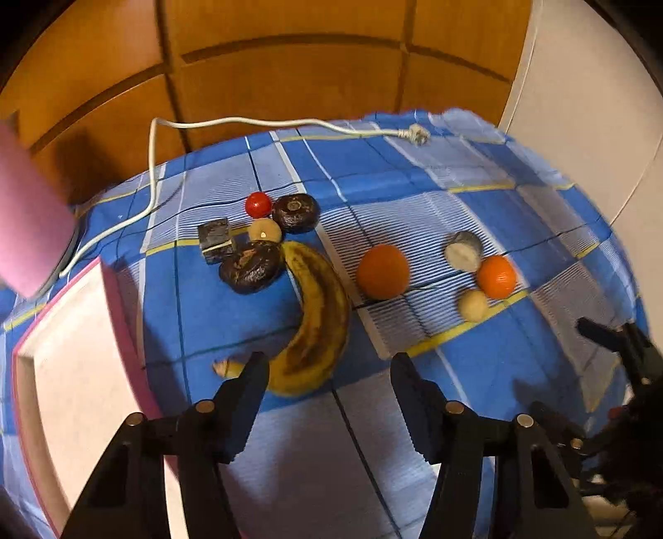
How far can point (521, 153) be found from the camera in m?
0.397

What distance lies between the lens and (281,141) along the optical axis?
308 mm

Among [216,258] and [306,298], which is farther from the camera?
[216,258]

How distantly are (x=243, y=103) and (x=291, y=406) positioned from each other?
408mm

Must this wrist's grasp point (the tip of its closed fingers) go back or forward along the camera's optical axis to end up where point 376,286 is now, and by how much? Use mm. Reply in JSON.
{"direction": "forward", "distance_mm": 43}

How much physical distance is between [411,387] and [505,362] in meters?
0.137

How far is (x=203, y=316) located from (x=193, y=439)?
0.428ft

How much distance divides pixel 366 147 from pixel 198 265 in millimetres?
273

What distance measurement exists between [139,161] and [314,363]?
0.418 meters

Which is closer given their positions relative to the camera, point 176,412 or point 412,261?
point 176,412

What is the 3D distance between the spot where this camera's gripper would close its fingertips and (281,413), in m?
0.052

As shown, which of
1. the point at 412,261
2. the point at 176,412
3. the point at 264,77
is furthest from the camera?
the point at 264,77

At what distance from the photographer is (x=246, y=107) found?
1.019ft

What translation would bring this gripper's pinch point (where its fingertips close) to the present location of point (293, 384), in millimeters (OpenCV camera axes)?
(-20, 19, 7)

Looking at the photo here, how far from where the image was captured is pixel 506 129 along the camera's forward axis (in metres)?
0.485

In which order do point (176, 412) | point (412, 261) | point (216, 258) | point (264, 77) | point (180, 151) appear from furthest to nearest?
point (180, 151) > point (264, 77) > point (412, 261) > point (216, 258) > point (176, 412)

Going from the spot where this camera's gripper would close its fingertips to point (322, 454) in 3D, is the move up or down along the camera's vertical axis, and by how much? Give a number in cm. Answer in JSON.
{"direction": "down", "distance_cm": 6.4}

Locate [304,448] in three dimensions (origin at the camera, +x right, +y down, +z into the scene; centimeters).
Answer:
(-1.5, 9.5, 13.1)

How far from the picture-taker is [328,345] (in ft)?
0.481

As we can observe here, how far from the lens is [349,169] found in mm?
283

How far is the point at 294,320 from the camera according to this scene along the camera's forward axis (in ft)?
0.590

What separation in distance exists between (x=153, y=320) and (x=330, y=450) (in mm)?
161

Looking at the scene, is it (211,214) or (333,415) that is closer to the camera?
(333,415)

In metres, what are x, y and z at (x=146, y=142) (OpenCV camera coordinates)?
(-0.287, -0.230, 0.274)

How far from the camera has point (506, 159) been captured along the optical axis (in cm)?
36.8

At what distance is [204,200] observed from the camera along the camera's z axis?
0.245 meters

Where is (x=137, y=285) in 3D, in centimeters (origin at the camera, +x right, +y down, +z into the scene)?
(-17.0, -0.3, 18.0)
